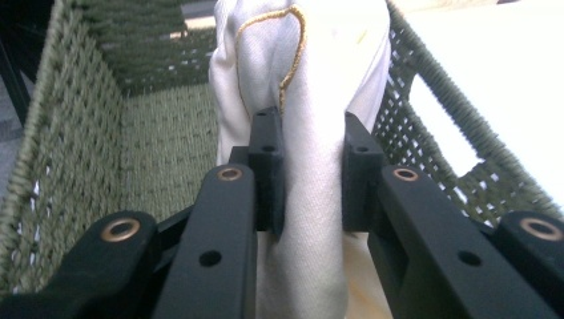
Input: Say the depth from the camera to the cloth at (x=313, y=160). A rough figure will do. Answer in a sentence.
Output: The distance from the camera to the cloth at (x=313, y=160) is 9 centimetres.
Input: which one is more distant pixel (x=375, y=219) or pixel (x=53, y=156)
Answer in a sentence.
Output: Ranking pixel (x=375, y=219) and pixel (x=53, y=156) by depth, the farther comes out as pixel (x=53, y=156).
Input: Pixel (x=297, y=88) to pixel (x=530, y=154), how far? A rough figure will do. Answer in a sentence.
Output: A string stretched from pixel (x=297, y=88) to pixel (x=530, y=154) would measure 32 centimetres.
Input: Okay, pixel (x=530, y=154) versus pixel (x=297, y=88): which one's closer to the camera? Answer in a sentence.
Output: For pixel (x=530, y=154) versus pixel (x=297, y=88), closer to the camera is pixel (x=297, y=88).
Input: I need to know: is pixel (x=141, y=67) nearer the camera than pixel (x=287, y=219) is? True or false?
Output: False.
